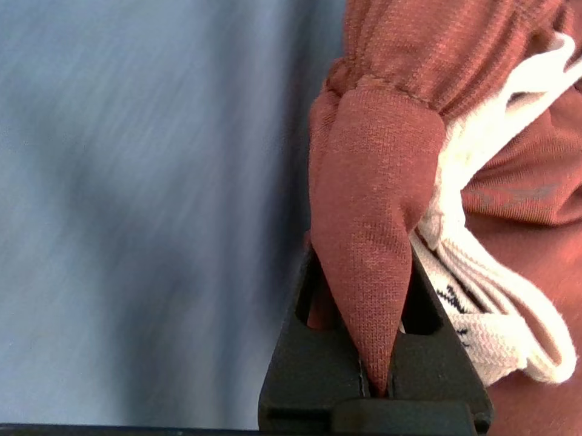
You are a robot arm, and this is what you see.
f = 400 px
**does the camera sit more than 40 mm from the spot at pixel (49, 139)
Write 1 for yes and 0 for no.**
1

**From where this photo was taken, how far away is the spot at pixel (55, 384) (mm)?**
The camera is 115 mm from the spot at pixel (55, 384).

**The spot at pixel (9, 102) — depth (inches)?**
About 3.7 in from the camera.

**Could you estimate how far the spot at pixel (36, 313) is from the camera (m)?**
About 0.111 m from the camera.

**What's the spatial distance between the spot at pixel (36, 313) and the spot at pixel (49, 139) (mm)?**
My estimate is 47 mm.

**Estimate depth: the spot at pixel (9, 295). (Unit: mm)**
The camera is 108 mm from the spot at pixel (9, 295).

